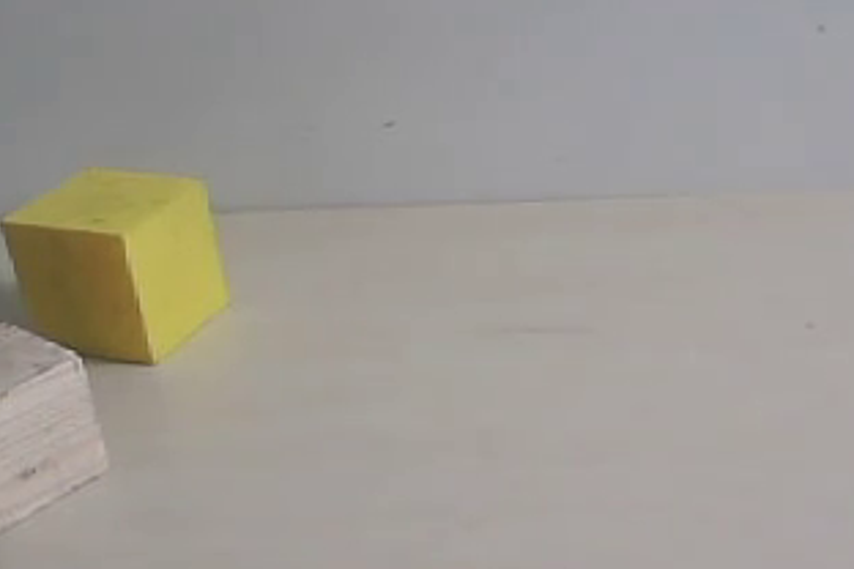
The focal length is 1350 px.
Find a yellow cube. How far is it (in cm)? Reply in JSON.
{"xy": [119, 269], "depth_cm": 54.7}
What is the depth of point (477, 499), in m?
0.47
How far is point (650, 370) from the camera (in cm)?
54.2
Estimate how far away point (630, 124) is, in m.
0.67
